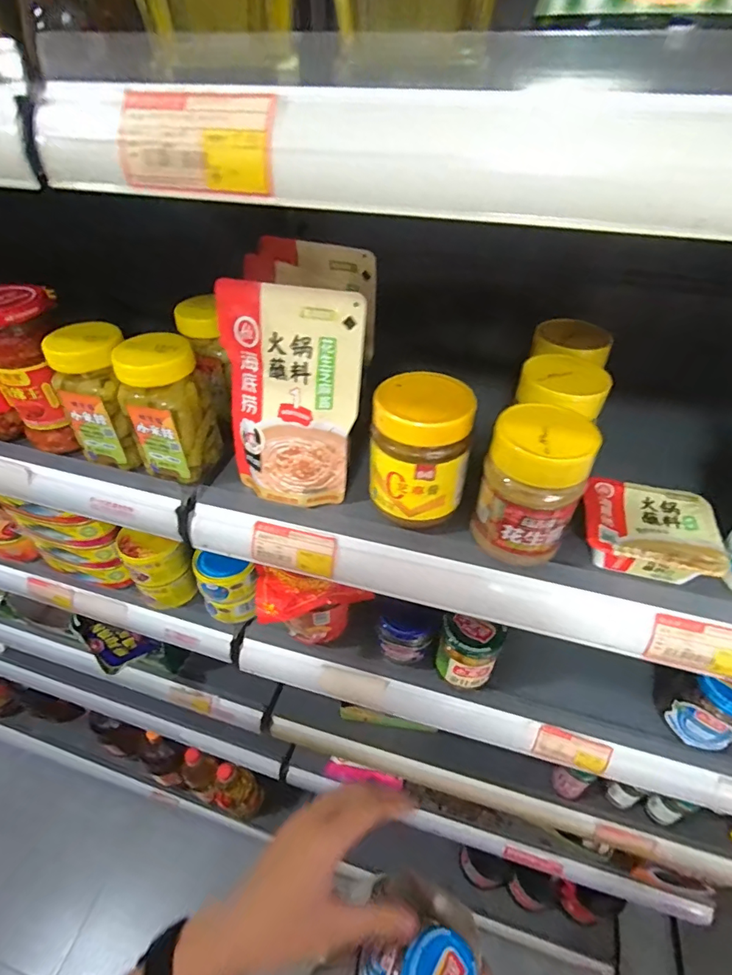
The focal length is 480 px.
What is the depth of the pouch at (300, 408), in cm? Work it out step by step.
Edge pixels: (290, 285), (290, 505)
Real span ≈ 17.0 cm
Span in the image = 505 - 285 = 220 px
Distance from the camera = focal length · real span / span in the image = 480 · 17.0 / 220 = 37.1 cm
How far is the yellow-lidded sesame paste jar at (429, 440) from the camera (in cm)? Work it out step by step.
Edge pixels: (420, 370), (420, 528)
Real span ≈ 11.9 cm
Span in the image = 528 - 370 = 158 px
Distance from the camera = focal length · real span / span in the image = 480 · 11.9 / 158 = 36.2 cm
